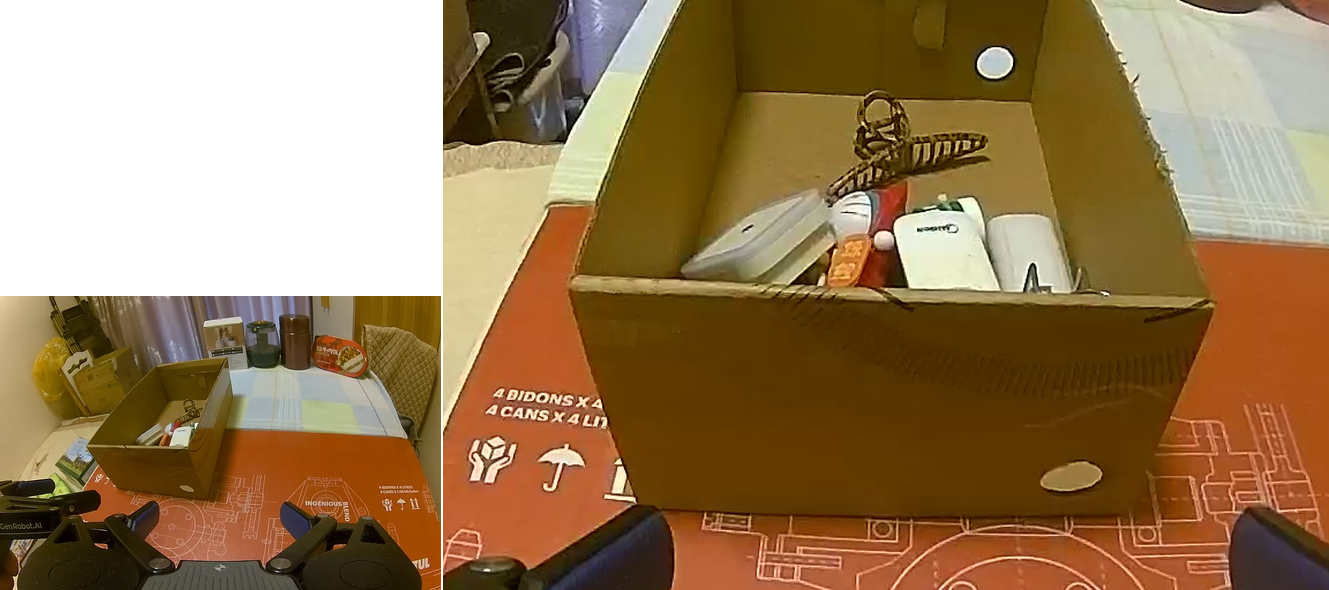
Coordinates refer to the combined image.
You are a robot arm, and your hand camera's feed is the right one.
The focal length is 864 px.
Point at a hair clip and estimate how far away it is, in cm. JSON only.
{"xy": [901, 145], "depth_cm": 50.5}
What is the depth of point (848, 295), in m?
0.262
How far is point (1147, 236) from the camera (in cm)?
33.8
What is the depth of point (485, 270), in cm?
81.2
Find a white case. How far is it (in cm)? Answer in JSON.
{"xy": [944, 253], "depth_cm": 40.5}
